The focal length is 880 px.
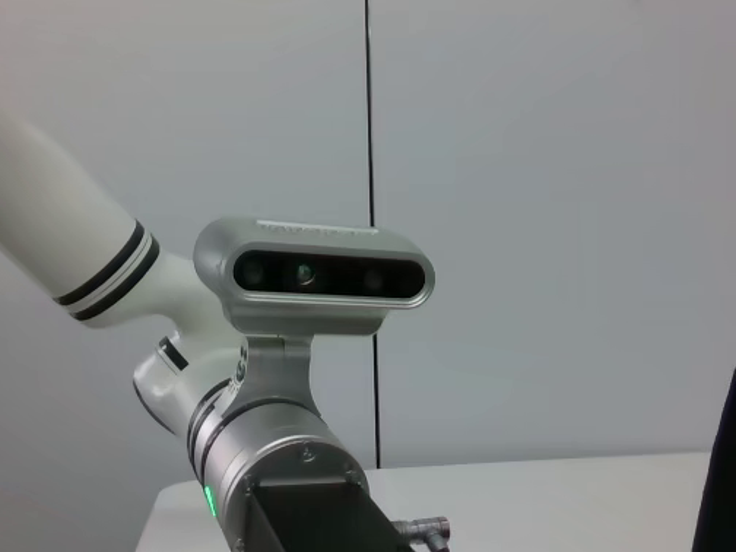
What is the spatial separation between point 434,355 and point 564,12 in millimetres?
347

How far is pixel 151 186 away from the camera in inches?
32.24

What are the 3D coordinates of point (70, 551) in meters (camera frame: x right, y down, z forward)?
(-0.276, 0.256, 0.830)

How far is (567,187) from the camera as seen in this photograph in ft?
2.78

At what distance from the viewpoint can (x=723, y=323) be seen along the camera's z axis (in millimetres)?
870

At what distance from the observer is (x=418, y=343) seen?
854 mm

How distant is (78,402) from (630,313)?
0.53 m

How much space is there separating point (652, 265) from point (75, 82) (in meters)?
0.57

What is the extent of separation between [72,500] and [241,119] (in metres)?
0.39

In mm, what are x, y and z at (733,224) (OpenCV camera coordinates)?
(355, -50, 863)

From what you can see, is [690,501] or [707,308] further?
[707,308]

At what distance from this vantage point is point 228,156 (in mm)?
822

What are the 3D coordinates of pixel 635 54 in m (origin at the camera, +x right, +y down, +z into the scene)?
(0.254, -0.210, 0.843)

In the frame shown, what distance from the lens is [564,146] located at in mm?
845

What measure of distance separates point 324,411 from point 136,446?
0.18 meters

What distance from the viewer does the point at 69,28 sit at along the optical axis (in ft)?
2.63

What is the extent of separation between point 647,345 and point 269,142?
415 millimetres

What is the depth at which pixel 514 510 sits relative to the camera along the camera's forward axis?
0.75m

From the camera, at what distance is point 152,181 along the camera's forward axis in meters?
0.82
